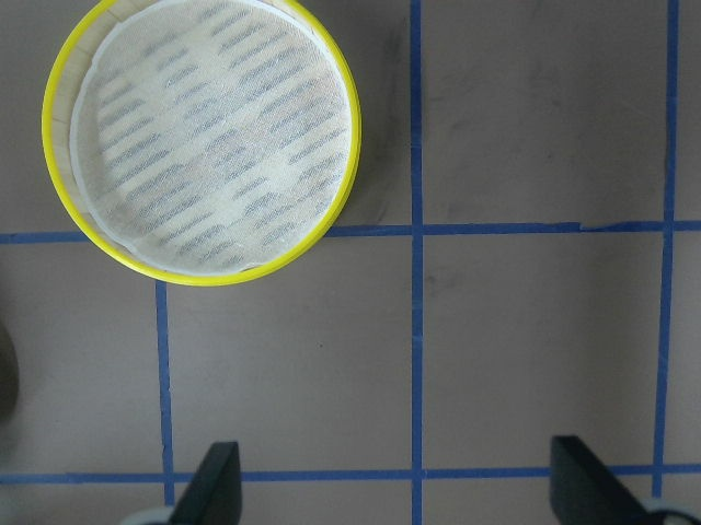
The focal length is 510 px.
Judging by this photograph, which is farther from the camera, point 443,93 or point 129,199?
point 443,93

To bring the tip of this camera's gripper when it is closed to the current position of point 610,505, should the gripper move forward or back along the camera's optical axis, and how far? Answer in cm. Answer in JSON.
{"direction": "back", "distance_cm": 4.9}

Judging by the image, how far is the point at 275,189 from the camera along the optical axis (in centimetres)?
38.7

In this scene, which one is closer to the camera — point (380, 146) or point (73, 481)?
point (380, 146)

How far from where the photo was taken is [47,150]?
1.152 ft

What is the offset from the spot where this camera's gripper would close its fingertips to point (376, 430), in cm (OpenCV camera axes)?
(0.8, 10.8, 33.5)

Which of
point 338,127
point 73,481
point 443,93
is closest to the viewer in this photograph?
point 338,127

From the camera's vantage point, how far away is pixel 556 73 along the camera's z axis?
464 millimetres

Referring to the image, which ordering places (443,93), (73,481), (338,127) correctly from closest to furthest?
1. (338,127)
2. (443,93)
3. (73,481)

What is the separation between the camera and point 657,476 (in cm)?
49.9

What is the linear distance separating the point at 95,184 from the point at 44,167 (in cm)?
13.6

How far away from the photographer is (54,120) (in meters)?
0.353

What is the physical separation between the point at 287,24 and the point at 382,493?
43.3 cm

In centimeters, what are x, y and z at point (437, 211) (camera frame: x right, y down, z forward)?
(7.5, -4.5, 47.5)

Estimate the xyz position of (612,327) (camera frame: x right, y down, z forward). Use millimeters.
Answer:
(246, 66, 486)

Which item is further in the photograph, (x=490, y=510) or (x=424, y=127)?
(x=490, y=510)

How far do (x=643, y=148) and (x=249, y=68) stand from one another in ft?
1.186

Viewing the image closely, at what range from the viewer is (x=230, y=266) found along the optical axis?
0.384 m

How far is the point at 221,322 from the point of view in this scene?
486 millimetres

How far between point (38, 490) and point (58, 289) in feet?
0.676

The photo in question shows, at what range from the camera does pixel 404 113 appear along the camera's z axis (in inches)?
18.38

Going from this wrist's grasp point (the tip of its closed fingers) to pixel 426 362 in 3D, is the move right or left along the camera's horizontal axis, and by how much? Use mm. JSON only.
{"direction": "right", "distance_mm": 56}

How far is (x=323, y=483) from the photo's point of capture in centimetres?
50.0

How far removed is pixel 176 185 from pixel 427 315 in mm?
253

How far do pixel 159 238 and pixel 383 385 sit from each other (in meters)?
0.248

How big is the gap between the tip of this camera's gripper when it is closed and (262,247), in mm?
248

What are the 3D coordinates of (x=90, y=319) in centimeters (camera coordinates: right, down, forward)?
(-25.6, 5.9, 48.6)
